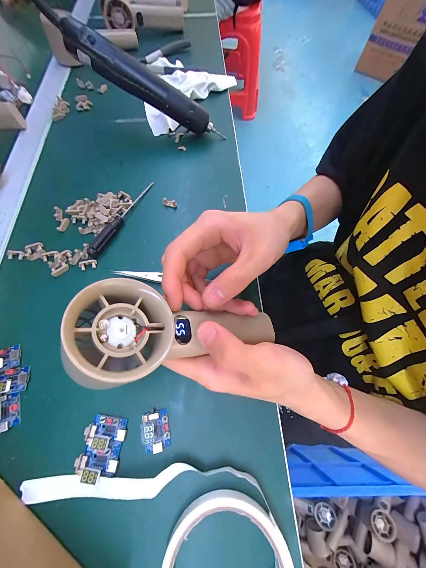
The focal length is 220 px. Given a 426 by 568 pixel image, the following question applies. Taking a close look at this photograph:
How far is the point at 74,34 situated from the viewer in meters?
0.26

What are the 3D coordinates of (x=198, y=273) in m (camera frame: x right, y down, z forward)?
(-0.013, -0.010, 0.206)

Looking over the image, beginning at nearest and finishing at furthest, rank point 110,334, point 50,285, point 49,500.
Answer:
1. point 110,334
2. point 49,500
3. point 50,285

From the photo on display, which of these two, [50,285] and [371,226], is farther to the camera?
[50,285]

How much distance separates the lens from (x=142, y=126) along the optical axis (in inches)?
13.96

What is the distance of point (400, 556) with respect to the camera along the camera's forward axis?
21.85 inches

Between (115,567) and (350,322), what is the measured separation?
33.8 centimetres

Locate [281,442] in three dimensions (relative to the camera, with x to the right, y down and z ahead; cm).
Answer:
(6.1, 14.2, 19.4)

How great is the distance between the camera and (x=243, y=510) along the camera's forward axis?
0.16m

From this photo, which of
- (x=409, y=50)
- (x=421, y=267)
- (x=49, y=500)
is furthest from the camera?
(x=409, y=50)

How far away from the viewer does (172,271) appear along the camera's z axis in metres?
0.16

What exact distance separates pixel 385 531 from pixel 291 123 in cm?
194.3

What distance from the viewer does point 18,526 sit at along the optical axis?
15.8 cm

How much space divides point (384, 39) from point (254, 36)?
932 millimetres

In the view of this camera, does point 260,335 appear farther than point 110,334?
Yes

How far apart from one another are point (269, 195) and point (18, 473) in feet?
4.28

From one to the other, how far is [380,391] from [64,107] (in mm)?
633

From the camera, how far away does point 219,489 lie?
0.18 meters

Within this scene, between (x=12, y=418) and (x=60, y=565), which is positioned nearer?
(x=60, y=565)

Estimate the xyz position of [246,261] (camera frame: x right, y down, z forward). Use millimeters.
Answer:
(26, -18, 168)

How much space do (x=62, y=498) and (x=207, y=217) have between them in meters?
0.25

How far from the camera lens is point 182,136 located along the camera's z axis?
0.34 metres

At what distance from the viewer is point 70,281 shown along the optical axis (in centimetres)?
25.0
